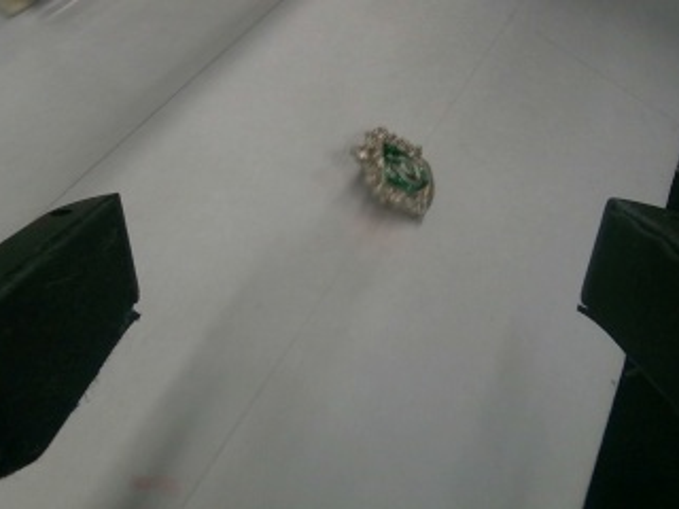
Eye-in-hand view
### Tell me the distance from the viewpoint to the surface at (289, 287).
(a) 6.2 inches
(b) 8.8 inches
a

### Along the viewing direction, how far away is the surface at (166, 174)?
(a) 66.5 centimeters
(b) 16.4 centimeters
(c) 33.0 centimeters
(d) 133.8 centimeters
b

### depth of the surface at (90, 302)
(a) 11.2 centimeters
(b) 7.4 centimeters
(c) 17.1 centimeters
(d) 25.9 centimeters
b

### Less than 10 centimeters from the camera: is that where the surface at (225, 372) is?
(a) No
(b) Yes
a

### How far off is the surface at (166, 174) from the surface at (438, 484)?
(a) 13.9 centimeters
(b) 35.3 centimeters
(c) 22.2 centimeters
a

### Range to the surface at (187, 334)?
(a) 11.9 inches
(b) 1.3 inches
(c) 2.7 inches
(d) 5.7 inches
d

